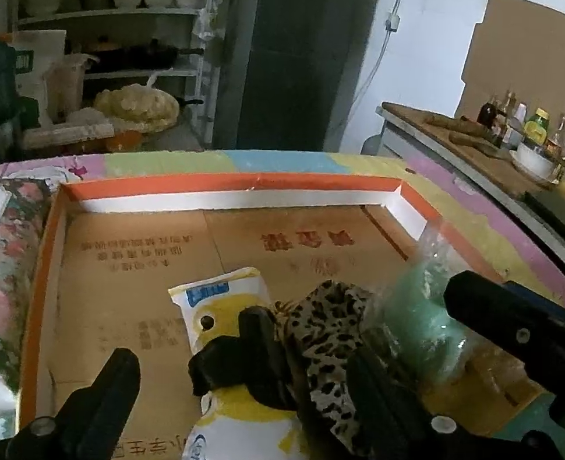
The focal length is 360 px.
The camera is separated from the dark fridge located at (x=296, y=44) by 1.73 m.
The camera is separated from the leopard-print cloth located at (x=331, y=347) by 0.16 m.
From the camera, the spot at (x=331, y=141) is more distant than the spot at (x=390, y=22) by 0.59 m.
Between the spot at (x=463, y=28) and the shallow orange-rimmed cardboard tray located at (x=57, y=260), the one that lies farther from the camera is the spot at (x=463, y=28).
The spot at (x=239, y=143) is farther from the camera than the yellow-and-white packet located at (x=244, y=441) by 1.84 m.
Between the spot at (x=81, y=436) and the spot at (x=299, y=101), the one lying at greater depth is the spot at (x=299, y=101).
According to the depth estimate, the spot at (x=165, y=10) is 1.49 m from the camera.
